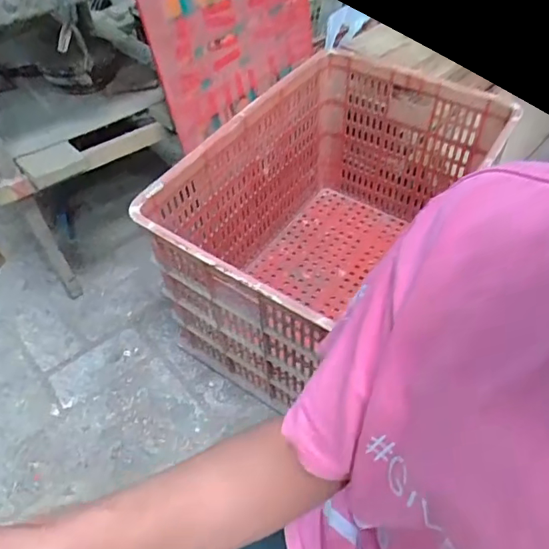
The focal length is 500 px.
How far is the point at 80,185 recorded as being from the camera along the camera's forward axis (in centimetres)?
136.0

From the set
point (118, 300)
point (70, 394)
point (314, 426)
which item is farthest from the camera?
point (118, 300)

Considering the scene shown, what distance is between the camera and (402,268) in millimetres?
296

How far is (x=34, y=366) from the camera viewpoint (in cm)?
104.5

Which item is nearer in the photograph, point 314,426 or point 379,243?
point 314,426

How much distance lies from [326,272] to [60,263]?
59.6 centimetres

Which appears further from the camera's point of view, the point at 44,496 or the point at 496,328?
the point at 44,496

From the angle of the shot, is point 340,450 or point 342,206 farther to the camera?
point 342,206

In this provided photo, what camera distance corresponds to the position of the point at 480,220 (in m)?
0.258

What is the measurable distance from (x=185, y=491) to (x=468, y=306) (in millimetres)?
234

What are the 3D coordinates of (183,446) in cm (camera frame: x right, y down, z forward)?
(-16.7, 31.6, 92.4)

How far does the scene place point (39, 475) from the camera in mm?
901

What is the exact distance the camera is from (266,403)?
973mm

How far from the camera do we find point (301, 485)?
0.400 meters

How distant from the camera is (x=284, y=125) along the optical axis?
107.5cm

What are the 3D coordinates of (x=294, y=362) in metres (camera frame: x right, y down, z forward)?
(0.032, 0.143, 0.821)

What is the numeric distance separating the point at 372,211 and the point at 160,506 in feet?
3.453

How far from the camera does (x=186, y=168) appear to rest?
0.832 metres

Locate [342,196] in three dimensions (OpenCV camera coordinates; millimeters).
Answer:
(181, -206, 1331)

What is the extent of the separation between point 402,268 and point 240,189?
75.5 cm

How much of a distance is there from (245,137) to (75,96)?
0.420 metres

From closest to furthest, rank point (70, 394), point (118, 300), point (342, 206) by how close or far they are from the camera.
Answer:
point (70, 394) → point (118, 300) → point (342, 206)

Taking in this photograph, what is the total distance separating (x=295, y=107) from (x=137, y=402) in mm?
691
